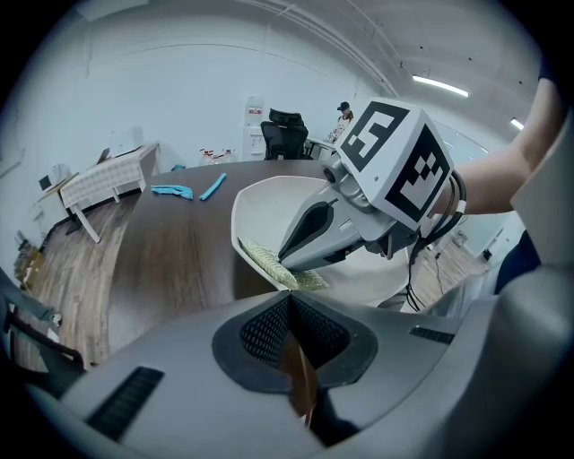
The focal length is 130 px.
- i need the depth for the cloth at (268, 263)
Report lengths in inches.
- Roughly 6.0 inches.
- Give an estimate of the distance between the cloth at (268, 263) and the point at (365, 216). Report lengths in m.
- Roughly 0.111 metres.
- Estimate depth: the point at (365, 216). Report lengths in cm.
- Roughly 9.7 centimetres.
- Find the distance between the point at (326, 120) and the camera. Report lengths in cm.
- Roughly 266.8 centimetres.
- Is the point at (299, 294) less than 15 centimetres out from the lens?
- Yes.
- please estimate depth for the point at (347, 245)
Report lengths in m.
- Roughly 0.110 metres.
